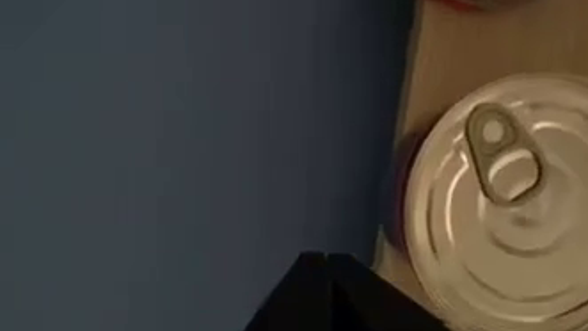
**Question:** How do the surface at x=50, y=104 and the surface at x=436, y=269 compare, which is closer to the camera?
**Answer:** the surface at x=436, y=269

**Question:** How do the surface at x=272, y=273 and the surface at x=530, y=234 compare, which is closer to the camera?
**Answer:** the surface at x=530, y=234

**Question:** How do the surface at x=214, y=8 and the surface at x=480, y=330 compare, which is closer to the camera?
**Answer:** the surface at x=480, y=330

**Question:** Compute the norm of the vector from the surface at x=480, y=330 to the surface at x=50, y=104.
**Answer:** 187 mm

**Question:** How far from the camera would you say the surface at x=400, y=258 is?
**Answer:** 209 mm

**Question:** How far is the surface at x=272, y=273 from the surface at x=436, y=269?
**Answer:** 96 mm

